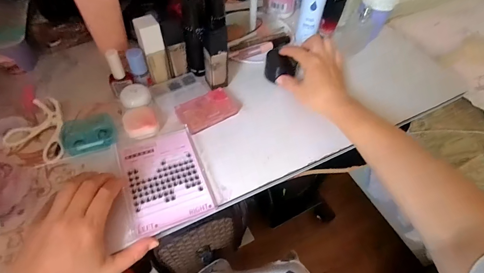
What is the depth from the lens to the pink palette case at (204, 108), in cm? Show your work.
Edge pixels: (180, 122), (234, 97)
Actual size across the view ≈ 9.4 cm
Size in pixels = √((234 − 180)² + (122 − 97)²) = 60 px
Focal length ≈ 280 px
Distance = focal length × actual size / size in pixels = 280 × 9.4 / 60 = 43.9 cm
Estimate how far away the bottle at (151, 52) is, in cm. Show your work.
Edge pixels: (143, 15), (161, 82)
Actual size across the view ≈ 10.4 cm
Size in pixels = √((161 − 143)² + (82 − 15)²) = 69 px
Distance = focal length × actual size / size in pixels = 280 × 10.4 / 69 = 42.2 cm
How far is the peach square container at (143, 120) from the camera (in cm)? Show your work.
Edge pixels: (122, 122), (159, 123)
Actual size across the view ≈ 5.5 cm
Size in pixels = √((159 − 122)² + (123 − 122)²) = 37 px
Distance = focal length × actual size / size in pixels = 280 × 5.5 / 37 = 41.6 cm
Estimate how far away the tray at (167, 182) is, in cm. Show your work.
Edge pixels: (152, 137), (179, 225)
Actual size across the view ≈ 12.4 cm
Size in pixels = √((179 − 152)² + (225 − 137)²) = 92 px
Distance = focal length × actual size / size in pixels = 280 × 12.4 / 92 = 37.7 cm
